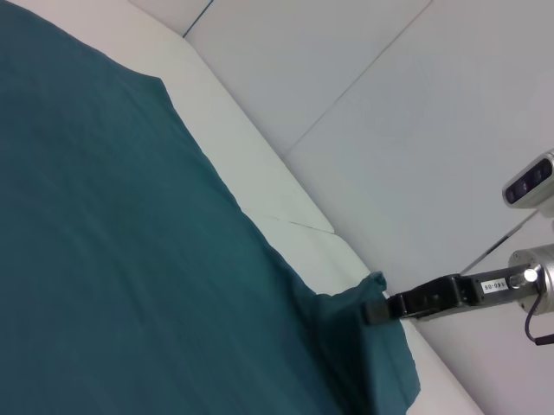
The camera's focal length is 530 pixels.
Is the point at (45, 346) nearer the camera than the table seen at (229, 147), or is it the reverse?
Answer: The point at (45, 346)
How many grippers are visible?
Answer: There is one gripper visible.
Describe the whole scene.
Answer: A large piece of dark teal fabric is spread over a white surface, with a bunched part near its edge. A black gripper reaches in from the right and is at the bunched fabric. Pale grey panels fill the background.
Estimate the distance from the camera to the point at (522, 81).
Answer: 75.4 centimetres
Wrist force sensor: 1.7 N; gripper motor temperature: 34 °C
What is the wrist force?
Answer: 1.7 N
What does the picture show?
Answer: A black robot gripper at the edge of a dark teal cloth lying on a white surface.
